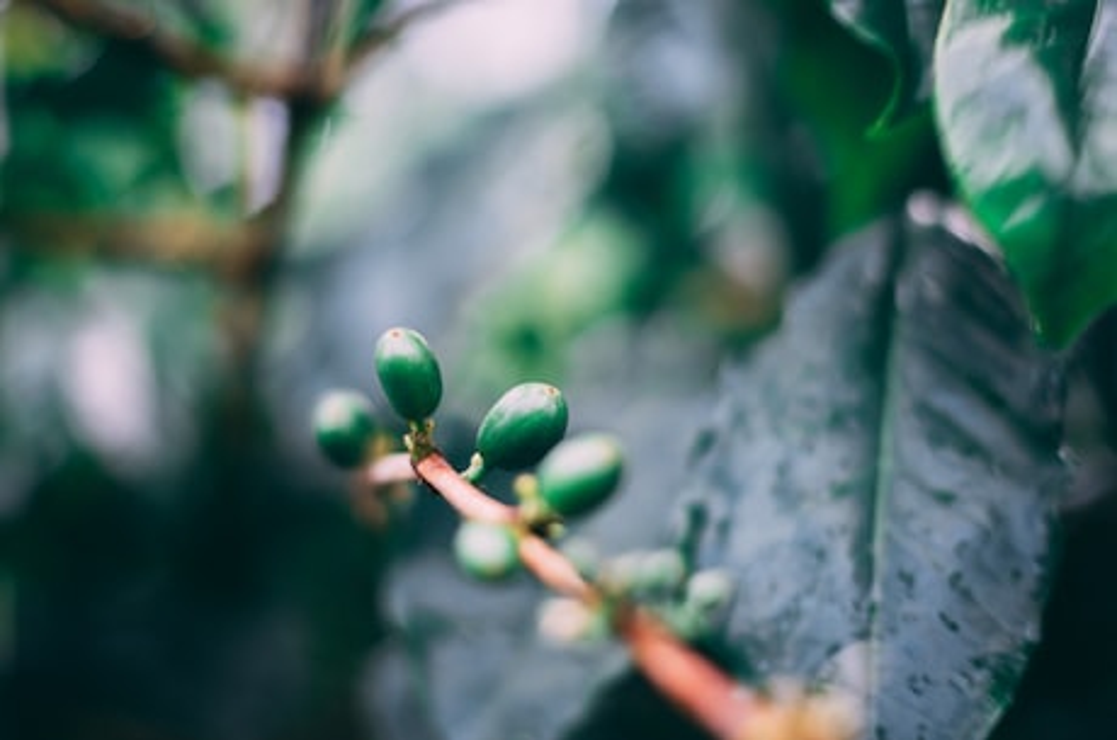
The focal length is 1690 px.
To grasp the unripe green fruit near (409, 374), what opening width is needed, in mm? My estimate is 8 mm.
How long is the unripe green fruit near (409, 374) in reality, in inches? Maybe 0.5 in.
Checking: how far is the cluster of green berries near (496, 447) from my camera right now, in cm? Maybe 25.1 cm.
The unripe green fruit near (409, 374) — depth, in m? Looks like 0.250 m.
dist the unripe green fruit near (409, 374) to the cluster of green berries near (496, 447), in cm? Close to 1.7 cm.
